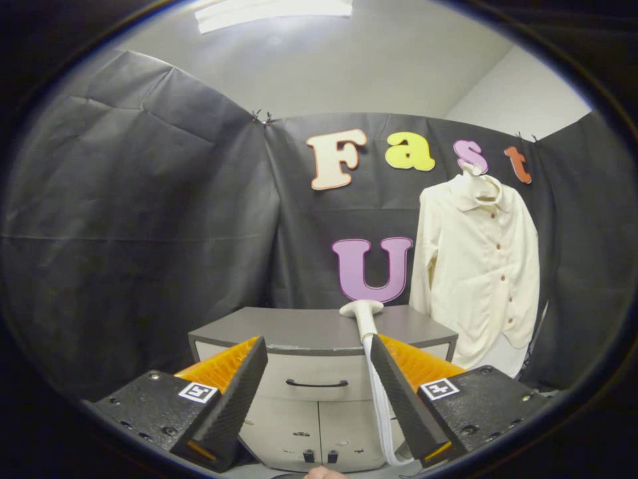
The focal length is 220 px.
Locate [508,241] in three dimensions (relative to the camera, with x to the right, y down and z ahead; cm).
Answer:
(55.2, -0.3, 45.5)

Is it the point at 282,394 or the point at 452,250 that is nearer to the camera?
the point at 282,394

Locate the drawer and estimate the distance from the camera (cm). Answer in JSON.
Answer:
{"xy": [316, 381], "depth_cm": 30.8}

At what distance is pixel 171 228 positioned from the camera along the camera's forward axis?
483mm

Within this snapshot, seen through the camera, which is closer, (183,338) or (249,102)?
(183,338)

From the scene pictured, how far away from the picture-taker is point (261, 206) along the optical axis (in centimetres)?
78.0

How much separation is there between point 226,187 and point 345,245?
0.51 m

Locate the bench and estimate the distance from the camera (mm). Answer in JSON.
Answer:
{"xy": [292, 329], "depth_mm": 419}

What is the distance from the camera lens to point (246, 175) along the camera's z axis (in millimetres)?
769

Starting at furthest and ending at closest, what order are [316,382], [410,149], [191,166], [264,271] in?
[410,149], [264,271], [191,166], [316,382]

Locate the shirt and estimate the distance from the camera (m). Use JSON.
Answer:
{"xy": [478, 273], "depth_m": 0.445}

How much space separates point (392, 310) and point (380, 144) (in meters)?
0.80

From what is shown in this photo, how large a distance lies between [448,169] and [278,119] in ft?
2.90

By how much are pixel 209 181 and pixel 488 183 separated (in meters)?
0.89

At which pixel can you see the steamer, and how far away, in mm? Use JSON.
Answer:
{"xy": [363, 317], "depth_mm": 395}

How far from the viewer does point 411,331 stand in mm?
355

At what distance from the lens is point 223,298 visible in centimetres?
58.0

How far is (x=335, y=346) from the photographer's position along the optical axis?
0.32 metres

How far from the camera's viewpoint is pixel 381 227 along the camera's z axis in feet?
2.67

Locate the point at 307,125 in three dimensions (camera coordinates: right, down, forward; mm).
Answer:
(-60, -645, 934)

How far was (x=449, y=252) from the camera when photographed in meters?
0.47
